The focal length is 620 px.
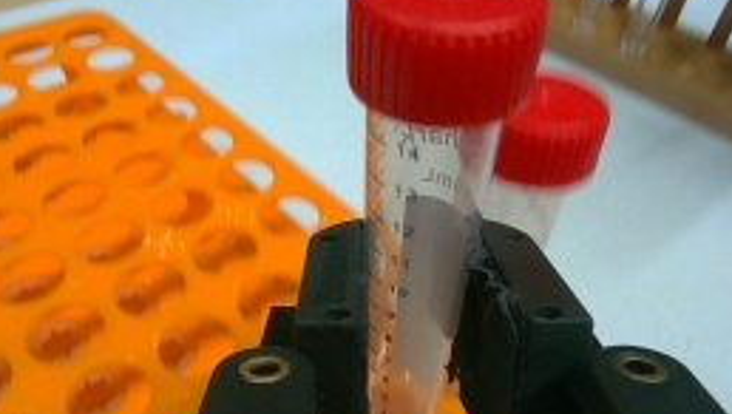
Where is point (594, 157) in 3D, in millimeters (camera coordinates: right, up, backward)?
(35, 8, -97)

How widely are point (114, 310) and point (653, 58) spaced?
12.20 inches

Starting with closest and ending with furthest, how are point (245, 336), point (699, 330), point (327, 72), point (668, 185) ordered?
point (245, 336), point (699, 330), point (668, 185), point (327, 72)

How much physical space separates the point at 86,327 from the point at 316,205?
0.072 metres

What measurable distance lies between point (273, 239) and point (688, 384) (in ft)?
0.399

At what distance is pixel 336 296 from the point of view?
8.0 centimetres

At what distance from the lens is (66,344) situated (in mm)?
145

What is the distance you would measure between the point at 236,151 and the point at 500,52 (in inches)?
6.29

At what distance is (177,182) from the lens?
0.616ft

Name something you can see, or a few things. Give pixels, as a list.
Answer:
- clear red-capped tube [435,197]

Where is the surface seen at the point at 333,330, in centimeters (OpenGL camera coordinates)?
(-0.4, -1.5, -7.3)

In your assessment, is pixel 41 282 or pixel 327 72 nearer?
pixel 41 282

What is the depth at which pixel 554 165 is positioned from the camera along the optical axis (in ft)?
0.310

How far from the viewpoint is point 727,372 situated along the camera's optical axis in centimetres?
20.9

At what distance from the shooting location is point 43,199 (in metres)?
0.179

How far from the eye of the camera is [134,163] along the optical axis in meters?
0.197

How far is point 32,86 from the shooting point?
22.0 cm

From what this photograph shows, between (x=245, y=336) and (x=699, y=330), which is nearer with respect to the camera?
(x=245, y=336)
